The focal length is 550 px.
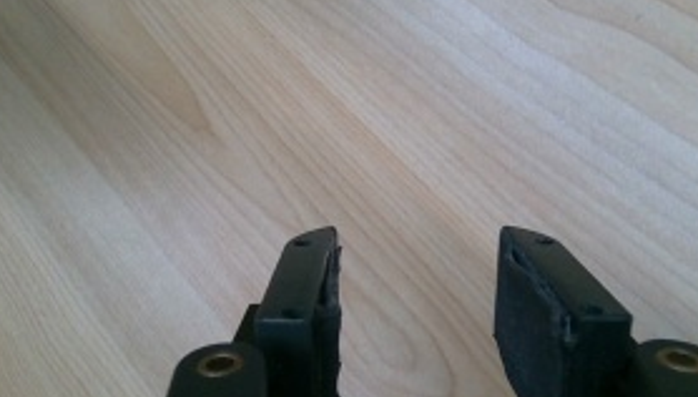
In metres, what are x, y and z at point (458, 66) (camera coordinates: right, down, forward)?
(0.035, -0.042, 0.176)

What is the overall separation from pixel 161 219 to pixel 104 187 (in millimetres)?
28

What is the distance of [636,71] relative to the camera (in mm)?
161

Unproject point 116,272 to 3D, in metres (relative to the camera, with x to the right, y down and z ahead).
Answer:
(-0.078, 0.025, 0.186)

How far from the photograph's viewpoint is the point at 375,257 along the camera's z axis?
0.542 feet

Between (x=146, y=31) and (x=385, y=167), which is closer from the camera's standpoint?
(x=385, y=167)

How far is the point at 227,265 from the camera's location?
0.580 ft

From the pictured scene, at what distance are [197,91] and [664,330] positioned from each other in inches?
6.54

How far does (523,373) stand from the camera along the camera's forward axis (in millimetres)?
88

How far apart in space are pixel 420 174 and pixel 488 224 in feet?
0.09

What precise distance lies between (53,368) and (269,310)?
0.14m

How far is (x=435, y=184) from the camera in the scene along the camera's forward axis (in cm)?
16.7

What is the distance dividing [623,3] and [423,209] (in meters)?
0.09

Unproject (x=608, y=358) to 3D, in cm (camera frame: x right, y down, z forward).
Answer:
(3.4, 2.1, 6.9)

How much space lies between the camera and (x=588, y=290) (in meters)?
0.07

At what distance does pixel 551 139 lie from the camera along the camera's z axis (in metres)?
0.16

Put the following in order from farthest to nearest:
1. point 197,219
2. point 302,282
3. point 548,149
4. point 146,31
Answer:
point 146,31 > point 197,219 > point 548,149 > point 302,282

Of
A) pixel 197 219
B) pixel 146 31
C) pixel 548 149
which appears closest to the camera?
pixel 548 149

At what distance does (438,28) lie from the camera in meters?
0.18

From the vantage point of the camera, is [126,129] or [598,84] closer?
[598,84]

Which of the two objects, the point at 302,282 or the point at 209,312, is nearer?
the point at 302,282

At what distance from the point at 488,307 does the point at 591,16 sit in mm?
96

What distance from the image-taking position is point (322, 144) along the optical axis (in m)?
0.18
